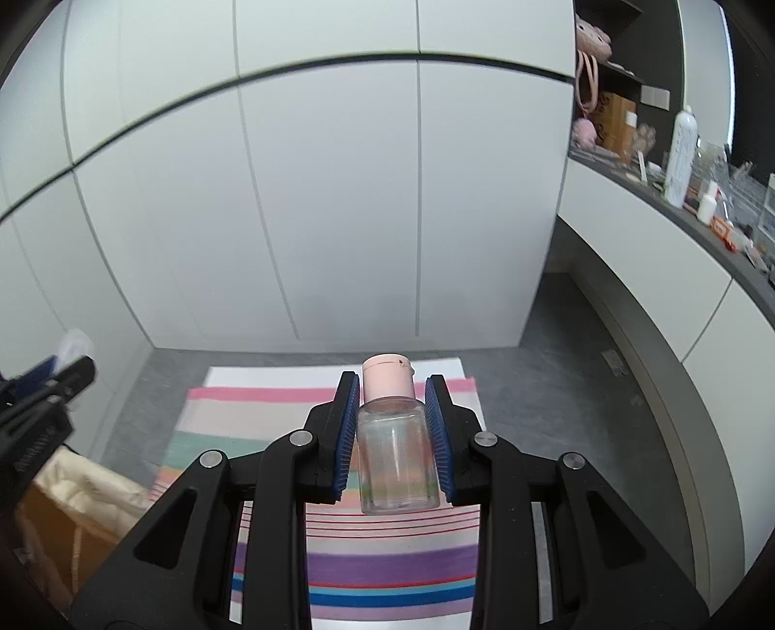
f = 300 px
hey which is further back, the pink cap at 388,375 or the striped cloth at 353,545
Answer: I'd go with the striped cloth.
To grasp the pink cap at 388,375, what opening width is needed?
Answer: 2.0 cm or so.
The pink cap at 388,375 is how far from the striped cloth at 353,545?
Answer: About 37.5 cm, straight-line.
